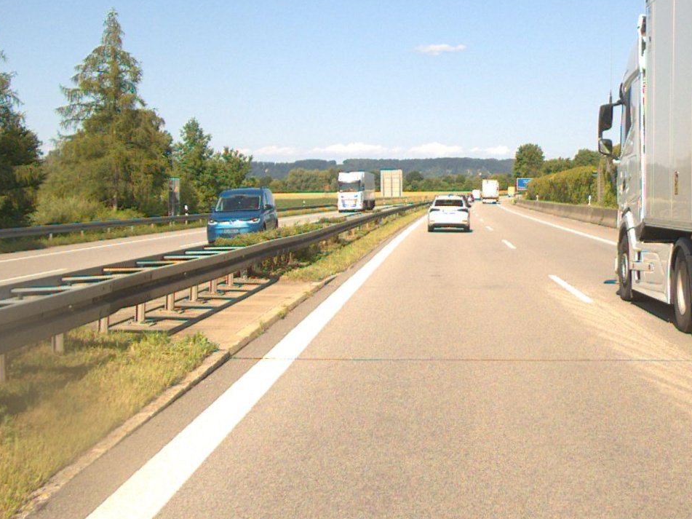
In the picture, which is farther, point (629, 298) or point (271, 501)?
point (629, 298)

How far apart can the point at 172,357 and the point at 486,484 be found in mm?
4563

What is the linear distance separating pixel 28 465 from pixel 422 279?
1452cm

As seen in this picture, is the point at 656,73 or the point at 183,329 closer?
the point at 183,329

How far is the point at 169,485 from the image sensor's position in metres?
6.26

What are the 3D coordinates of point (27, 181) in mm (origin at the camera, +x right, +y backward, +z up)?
(-14143, -54192, 3345)

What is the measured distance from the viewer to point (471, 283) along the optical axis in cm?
1978

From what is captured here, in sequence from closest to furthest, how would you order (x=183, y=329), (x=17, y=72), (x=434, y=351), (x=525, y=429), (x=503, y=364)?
(x=525, y=429) → (x=503, y=364) → (x=434, y=351) → (x=183, y=329) → (x=17, y=72)

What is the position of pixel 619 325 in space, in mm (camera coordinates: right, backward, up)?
(3165, -13445, -731)

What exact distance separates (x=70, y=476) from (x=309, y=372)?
12.6ft

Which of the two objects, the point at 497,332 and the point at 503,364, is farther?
the point at 497,332

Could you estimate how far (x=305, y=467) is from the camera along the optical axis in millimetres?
6662

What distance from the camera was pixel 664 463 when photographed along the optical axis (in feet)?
21.8

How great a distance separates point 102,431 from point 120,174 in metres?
63.2

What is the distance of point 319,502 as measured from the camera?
589cm

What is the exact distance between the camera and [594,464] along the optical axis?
21.6ft

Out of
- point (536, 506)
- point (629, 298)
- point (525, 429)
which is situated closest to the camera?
point (536, 506)

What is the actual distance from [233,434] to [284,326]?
5.87m

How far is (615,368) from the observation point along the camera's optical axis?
1014cm

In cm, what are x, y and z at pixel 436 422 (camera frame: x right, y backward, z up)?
(60, -787, -103)

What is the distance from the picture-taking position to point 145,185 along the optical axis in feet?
227

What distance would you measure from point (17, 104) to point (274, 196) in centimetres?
1459

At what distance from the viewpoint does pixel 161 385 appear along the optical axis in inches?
350
